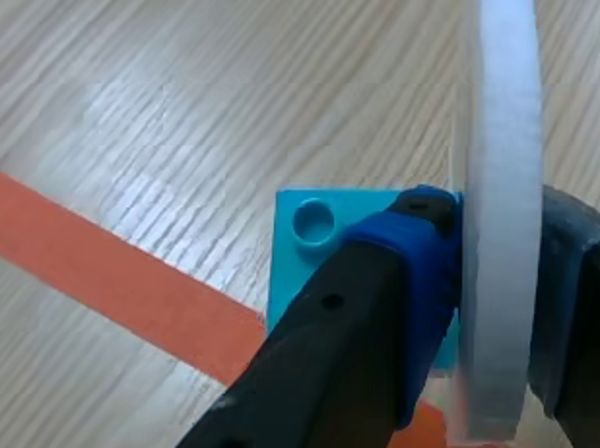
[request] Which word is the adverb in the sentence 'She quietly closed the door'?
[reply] Quietly
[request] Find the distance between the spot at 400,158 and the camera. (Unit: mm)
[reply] 234
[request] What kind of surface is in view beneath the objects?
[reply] A light wood-grain surface
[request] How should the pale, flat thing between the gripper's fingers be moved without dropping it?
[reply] Keep a steady grip and move slowly
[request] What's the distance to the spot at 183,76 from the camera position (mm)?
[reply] 253
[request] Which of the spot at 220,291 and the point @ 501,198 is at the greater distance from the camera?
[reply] spot at 220,291
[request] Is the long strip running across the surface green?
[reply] No, the strip is orange-red.
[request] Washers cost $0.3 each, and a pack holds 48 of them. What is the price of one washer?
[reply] $0.3
